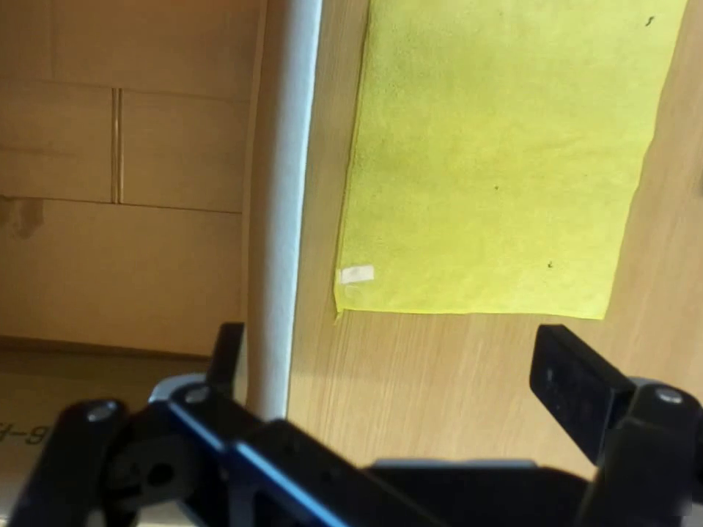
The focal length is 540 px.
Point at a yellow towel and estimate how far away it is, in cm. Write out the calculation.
Pixel: (511, 85)
Edges: (352, 150), (642, 159)
Span in the image = sqrt((642 - 352)**2 + (159 - 150)**2) = 290 px
Actual span ~ 30.7 cm
Distance from the camera = focal length * actual span / span in the image = 540 * 30.7 / 290 = 57.2 cm
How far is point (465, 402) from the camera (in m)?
0.64
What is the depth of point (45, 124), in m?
0.54
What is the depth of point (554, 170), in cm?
56.9
